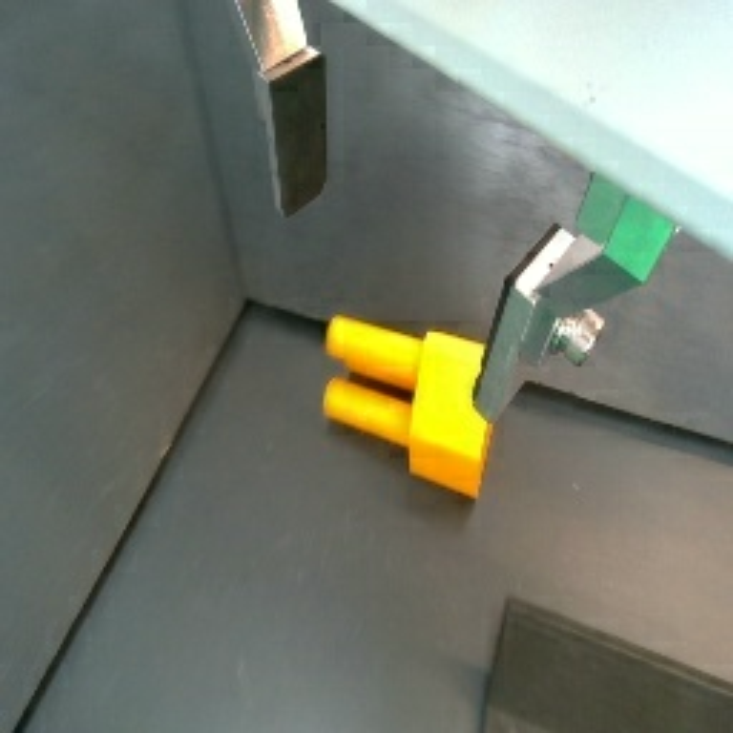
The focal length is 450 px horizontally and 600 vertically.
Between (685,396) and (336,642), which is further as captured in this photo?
(685,396)

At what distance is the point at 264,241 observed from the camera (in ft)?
1.087

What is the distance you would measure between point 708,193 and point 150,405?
28.0cm

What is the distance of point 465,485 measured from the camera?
250mm

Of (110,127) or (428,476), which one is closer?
(428,476)

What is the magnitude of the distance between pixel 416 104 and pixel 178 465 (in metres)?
0.234

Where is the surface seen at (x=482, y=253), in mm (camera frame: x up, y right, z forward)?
(57, 81, 293)

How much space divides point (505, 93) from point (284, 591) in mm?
220

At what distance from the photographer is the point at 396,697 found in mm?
215

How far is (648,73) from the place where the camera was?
0.059 m

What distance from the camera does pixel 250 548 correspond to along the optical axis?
0.254m

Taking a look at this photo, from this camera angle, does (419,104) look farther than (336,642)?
Yes

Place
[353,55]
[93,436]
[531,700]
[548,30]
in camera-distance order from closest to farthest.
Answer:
[548,30], [531,700], [93,436], [353,55]

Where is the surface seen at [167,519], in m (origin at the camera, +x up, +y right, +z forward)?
(-0.067, -0.112, 0.263)

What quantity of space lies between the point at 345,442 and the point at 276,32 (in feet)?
0.600

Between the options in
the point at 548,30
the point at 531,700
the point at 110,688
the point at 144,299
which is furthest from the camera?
the point at 144,299

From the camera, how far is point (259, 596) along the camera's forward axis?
24.0 centimetres

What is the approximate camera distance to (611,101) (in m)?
0.062

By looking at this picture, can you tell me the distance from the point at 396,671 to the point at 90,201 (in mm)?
266

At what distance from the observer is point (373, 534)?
0.256 meters

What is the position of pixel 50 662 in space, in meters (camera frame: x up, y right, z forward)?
(-0.109, -0.153, 0.220)

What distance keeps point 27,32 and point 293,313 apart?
0.202 metres

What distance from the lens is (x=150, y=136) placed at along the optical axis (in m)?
0.304
